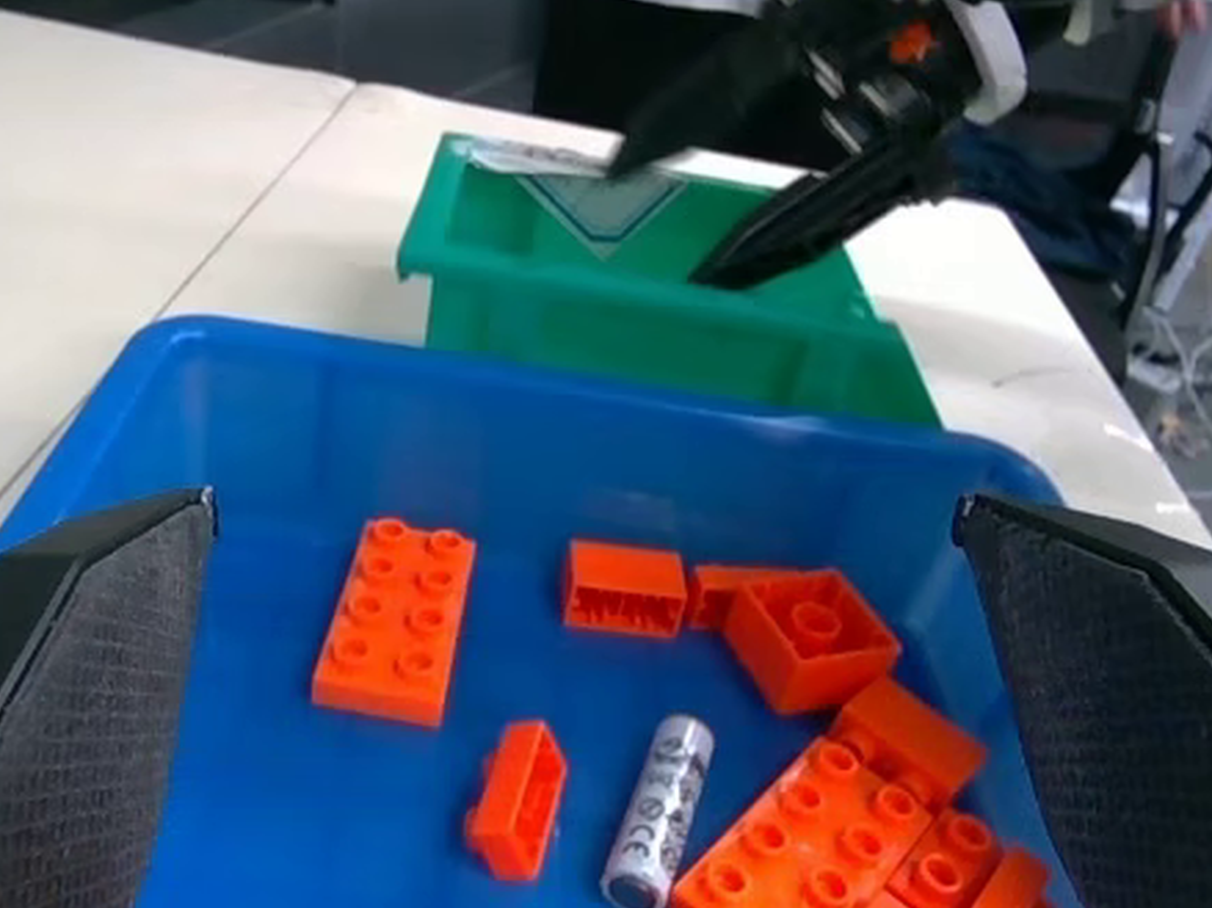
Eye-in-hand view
<question>Can I get the width of the orange brick located at [393, 633], in millimeters? Number only.</question>
<answer>30</answer>
